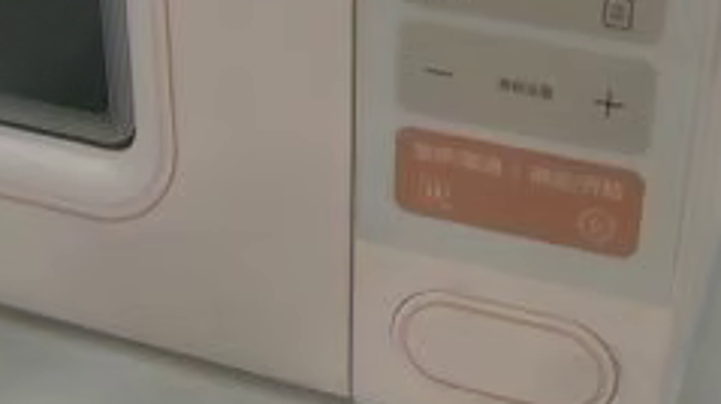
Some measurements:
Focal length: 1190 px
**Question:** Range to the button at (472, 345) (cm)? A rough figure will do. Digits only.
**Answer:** 29

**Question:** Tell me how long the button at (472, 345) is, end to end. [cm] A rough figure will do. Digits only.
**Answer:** 6

